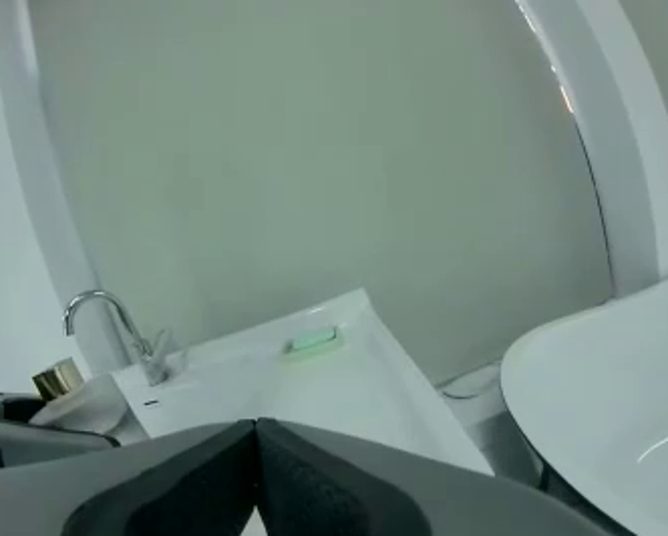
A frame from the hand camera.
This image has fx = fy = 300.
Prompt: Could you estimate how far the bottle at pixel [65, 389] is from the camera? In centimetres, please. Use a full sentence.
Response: Seen from the camera, the bottle at pixel [65, 389] lies at a depth of 13.8 cm.

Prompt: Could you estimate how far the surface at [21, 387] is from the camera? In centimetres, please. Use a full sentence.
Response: Seen from the camera, the surface at [21, 387] lies at a depth of 66.1 cm.

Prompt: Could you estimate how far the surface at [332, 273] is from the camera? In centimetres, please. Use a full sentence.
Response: Seen from the camera, the surface at [332, 273] lies at a depth of 81.4 cm.

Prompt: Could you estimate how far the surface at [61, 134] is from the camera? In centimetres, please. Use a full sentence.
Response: Seen from the camera, the surface at [61, 134] lies at a depth of 70.3 cm.

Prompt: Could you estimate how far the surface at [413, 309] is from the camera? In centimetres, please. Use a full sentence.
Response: Seen from the camera, the surface at [413, 309] lies at a depth of 84.0 cm.

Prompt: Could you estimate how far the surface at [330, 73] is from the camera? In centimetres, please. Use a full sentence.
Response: Seen from the camera, the surface at [330, 73] lies at a depth of 74.4 cm.

